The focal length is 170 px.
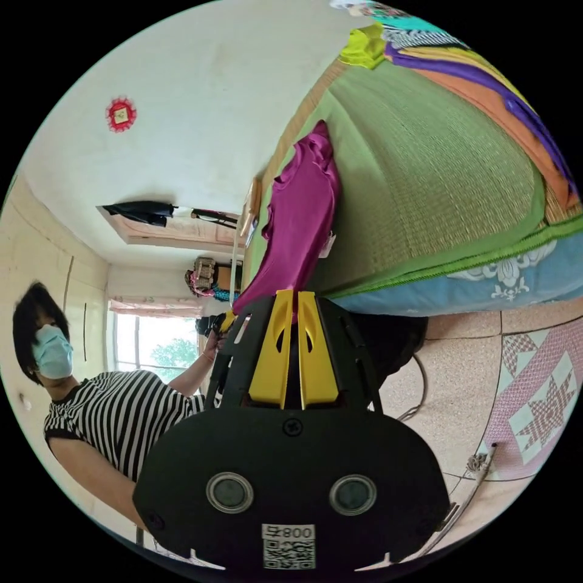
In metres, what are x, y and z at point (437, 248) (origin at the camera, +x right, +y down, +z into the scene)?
(0.169, -0.054, 0.145)

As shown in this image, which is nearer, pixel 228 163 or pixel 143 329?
pixel 228 163

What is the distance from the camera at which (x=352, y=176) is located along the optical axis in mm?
277

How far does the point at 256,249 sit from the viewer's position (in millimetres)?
1055

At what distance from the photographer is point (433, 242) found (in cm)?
14.9

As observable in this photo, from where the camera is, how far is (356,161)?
26.3 cm

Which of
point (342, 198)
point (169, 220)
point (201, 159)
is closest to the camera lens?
point (342, 198)

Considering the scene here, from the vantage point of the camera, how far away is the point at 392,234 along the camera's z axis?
0.669 ft

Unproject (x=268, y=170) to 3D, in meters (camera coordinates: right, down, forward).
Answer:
(-0.144, -0.866, 0.976)

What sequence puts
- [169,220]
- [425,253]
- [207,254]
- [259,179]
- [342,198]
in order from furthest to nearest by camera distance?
[207,254] → [169,220] → [259,179] → [342,198] → [425,253]

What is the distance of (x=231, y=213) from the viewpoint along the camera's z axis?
1.606 metres

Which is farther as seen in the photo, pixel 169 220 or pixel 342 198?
pixel 169 220

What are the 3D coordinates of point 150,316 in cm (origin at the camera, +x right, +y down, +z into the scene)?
(-288.4, 40.9, 279.0)

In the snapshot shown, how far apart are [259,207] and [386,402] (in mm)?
1434

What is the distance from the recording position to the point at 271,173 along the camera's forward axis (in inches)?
35.52

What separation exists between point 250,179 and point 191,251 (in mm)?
1804

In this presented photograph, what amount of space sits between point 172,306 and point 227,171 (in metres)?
2.972

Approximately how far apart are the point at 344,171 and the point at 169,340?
4.125 meters

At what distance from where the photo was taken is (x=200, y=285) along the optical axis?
8.394ft

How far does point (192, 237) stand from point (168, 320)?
6.740 feet

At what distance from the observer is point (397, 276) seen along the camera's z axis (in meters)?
0.195

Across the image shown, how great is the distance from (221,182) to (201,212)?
50.7 centimetres

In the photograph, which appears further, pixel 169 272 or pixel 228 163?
pixel 169 272
